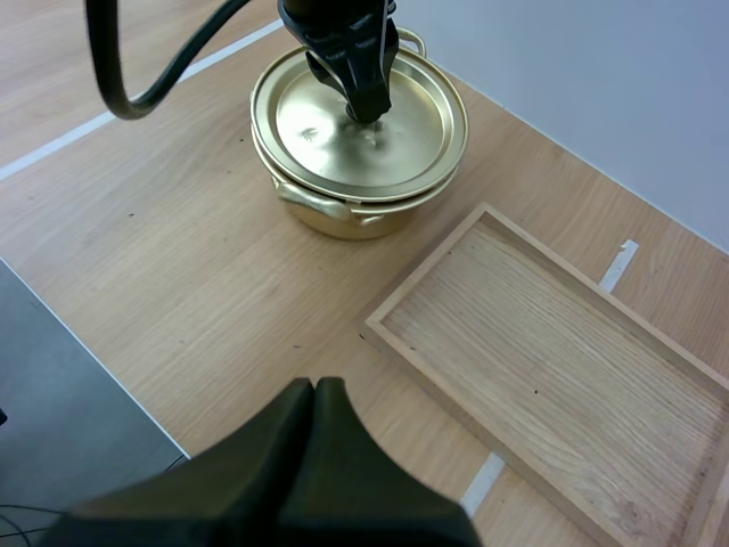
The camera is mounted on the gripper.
Operator: Let me know the depth of the wooden tray @ (547,354). Measure in centimeters. Tell me briefly.
Robot: Roughly 34.2 cm from the viewpoint.
Operator: What distance is there between pixel (499,292) and the wooden tray @ (547,354)? Measure in centimeters. Answer in a sentence.
Robot: The distance is about 6.1 cm.
Operator: Depth reading at pixel (259,204)? Measure in centimeters. Tell me briefly.
Robot: Maybe 38.4 cm.
Operator: which is deeper pixel (668,194) or pixel (419,309)
Answer in a sentence.
Robot: That would be pixel (668,194).
Operator: depth from camera for pixel (568,262)
Measure in centimeters. Answer in a sentence.
Robot: The camera is 39.6 cm from pixel (568,262).
Operator: When you look at this photo, can you tell me which of the two, pixel (64,316) or pixel (211,160), is positioned farther away from the camera that took it? Answer in a sentence.
Robot: Pixel (211,160) is the farther one.
Operator: Please tell me the depth of pixel (499,292) as seen from the camera. Measure in centimeters. Tell me briefly.
Robot: About 36.3 cm from the camera.
